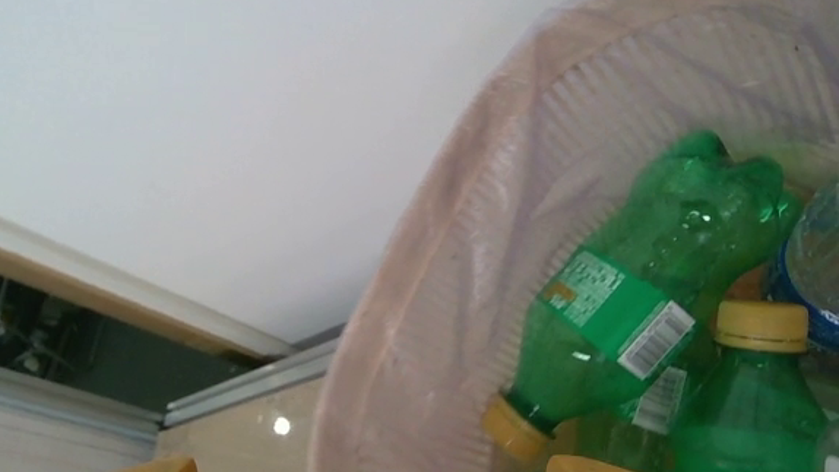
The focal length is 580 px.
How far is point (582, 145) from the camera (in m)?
0.255
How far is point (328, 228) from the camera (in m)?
0.631
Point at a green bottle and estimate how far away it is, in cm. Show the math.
Pixel: (700, 219)
Edge pixels: (510, 453), (758, 158)
Apparent span = √((758 - 510)² + (453 - 158)²) = 385 px
Actual span ≈ 15.8 cm
Depth = focal length · actual span / apparent span = 580 · 15.8 / 385 = 23.8 cm
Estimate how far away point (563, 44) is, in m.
0.224
